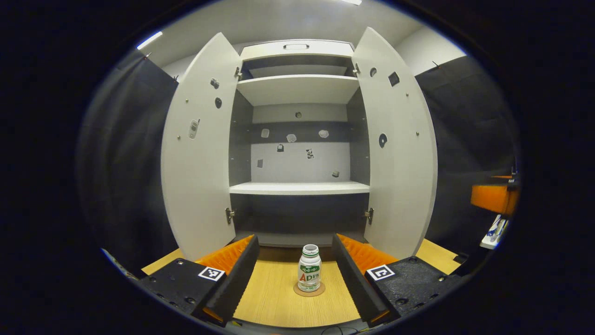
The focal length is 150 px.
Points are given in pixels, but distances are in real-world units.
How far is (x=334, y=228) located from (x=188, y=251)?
1.615 feet

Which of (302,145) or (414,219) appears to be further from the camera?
(302,145)

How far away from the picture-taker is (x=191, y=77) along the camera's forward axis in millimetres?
214

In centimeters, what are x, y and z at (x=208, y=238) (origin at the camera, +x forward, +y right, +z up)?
(29.7, -22.9, -20.2)

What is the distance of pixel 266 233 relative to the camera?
47.9 centimetres

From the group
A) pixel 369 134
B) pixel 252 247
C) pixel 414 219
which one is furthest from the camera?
pixel 369 134

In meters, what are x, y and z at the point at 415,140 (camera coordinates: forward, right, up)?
(0.211, 0.228, 0.064)

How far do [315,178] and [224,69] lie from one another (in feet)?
2.179

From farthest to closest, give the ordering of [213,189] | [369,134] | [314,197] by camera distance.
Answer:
[314,197], [369,134], [213,189]

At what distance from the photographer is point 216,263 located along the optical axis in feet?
0.258

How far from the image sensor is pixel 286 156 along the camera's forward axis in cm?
72.3

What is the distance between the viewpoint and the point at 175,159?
221 millimetres

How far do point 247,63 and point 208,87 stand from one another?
14.24 inches

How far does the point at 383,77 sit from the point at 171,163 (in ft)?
1.757

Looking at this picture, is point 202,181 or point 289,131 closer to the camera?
point 202,181

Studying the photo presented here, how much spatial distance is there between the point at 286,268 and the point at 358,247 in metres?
0.448

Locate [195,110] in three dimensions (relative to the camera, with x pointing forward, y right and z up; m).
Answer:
(0.261, -0.238, 0.159)

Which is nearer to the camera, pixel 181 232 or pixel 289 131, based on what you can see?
pixel 181 232

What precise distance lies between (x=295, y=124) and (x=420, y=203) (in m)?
0.660

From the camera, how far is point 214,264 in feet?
0.253

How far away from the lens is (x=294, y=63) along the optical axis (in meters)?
0.527

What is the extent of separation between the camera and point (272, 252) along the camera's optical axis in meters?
0.513

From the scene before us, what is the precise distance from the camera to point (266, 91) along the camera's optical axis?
1.838 feet
